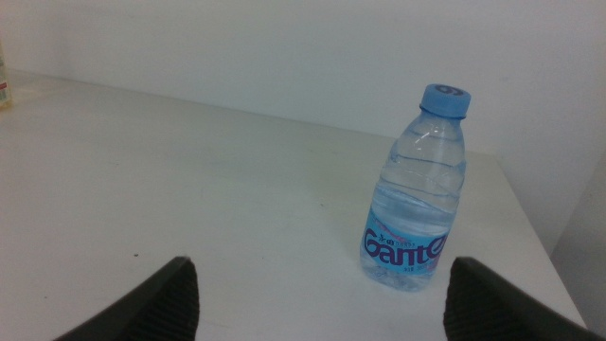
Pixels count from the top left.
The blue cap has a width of 2.9 cm.
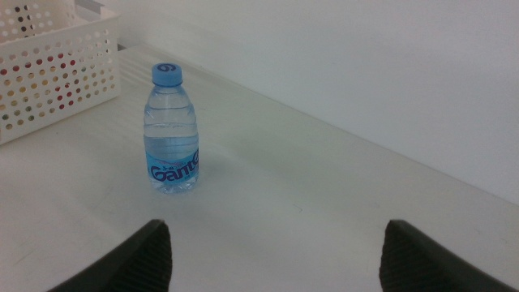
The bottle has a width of 5.9 cm.
